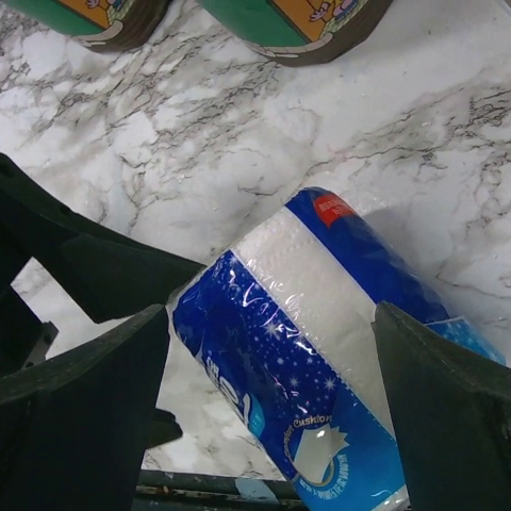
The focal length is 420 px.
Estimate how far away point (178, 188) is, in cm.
30.3
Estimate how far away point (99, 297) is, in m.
0.220
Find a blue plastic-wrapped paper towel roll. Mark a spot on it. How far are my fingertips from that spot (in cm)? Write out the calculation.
Where the fingertips would meet: at (269, 313), depth ≈ 14.9 cm
Blue plastic-wrapped paper towel roll: at (276, 319), depth ≈ 15.4 cm
Ahead = object depth − fingertip depth = 15.4 − 14.9 = 0.5 cm
Right of the fingertips ≈ 0.2 cm
Down from the fingertips ≈ 0.3 cm
Straight-line distance = √(ahead² + right² + down²) = √(0.5² + 0.2² + 0.3²) = 0.6 cm
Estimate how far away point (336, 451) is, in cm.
14.7
